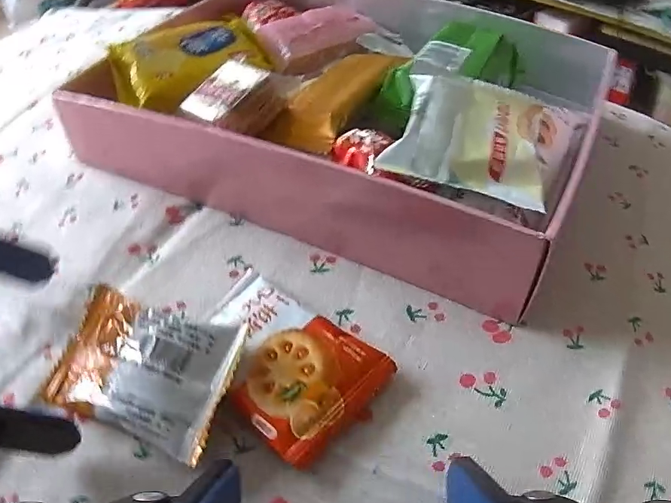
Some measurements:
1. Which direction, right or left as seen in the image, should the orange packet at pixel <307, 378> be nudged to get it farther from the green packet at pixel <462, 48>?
left
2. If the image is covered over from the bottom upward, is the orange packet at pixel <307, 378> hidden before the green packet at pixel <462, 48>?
yes
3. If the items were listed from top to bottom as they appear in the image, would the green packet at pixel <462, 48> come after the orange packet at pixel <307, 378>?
no
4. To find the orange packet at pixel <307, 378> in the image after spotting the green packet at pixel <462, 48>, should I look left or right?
left
